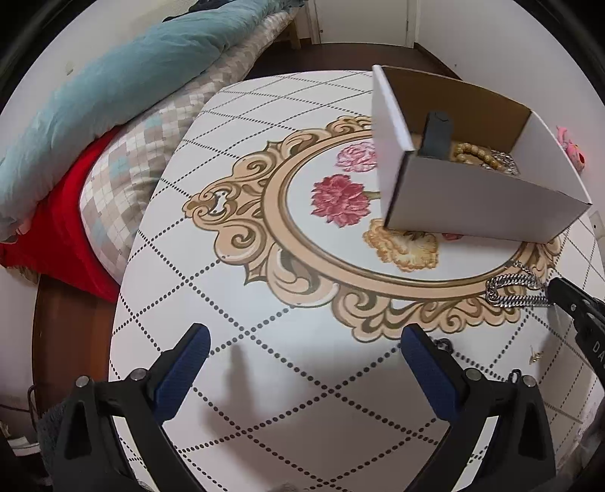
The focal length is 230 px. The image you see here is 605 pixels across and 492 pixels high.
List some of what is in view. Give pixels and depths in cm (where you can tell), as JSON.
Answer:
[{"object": "round table", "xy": [265, 379], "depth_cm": 12.6}, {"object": "chain", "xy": [515, 279]}, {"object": "box", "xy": [473, 197], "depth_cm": 10.4}]

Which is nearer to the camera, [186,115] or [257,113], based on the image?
[257,113]

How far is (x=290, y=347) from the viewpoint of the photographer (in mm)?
132

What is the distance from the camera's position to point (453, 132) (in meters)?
0.171

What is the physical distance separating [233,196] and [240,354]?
0.404 ft

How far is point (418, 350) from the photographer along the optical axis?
8.7 cm

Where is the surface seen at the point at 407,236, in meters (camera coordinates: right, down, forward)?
(0.071, -0.014, 0.149)

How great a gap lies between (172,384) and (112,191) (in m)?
0.261

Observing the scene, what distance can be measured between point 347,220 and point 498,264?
4.90 inches

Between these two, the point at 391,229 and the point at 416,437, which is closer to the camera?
the point at 416,437

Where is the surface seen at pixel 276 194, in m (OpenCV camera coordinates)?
(-0.021, -0.049, 0.177)

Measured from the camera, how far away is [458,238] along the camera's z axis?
0.468 feet

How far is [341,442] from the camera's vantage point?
104 millimetres

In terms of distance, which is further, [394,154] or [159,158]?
[159,158]

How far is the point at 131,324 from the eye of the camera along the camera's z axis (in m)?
0.150

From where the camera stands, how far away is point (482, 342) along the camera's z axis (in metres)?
0.113

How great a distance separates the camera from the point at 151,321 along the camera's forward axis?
5.86 inches

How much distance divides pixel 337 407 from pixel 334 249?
0.100 meters
